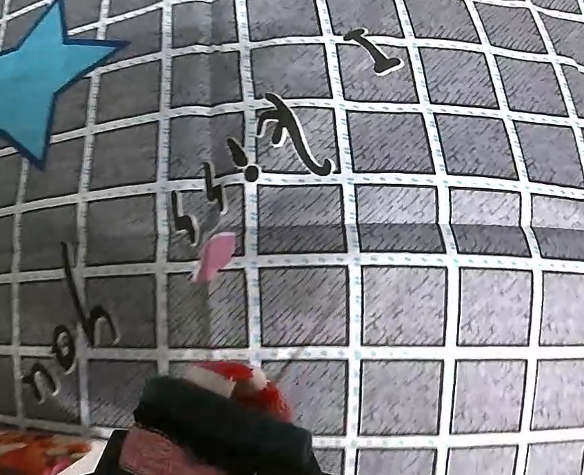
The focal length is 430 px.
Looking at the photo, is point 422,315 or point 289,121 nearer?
point 422,315

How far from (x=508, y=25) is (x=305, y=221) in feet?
0.562

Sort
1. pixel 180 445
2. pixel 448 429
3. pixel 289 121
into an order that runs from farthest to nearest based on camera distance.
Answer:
pixel 289 121, pixel 448 429, pixel 180 445

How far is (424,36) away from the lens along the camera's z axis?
7.92 inches

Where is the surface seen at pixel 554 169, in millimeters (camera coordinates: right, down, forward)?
(132, -41, 183)

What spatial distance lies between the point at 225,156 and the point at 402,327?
0.109m

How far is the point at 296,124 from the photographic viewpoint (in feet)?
0.637

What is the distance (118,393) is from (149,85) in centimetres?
15.8

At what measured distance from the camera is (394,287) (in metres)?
0.176

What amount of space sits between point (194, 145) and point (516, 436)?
0.203m

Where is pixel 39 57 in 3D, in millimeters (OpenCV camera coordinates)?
(-148, -124, 219)

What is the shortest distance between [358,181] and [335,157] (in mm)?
15

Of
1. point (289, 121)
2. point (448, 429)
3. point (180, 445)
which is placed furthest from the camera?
point (289, 121)

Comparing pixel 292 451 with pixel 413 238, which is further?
pixel 413 238

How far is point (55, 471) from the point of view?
12.8 centimetres

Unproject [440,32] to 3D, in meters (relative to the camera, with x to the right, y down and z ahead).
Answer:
(0.083, -0.112, 0.201)

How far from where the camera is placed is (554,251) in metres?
0.175

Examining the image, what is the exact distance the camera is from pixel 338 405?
0.170 m

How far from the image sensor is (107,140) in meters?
0.201

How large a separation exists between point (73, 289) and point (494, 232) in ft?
0.657

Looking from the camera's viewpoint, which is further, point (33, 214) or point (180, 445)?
point (33, 214)

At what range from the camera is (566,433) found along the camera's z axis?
16.0 centimetres

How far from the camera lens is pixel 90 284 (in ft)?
0.608
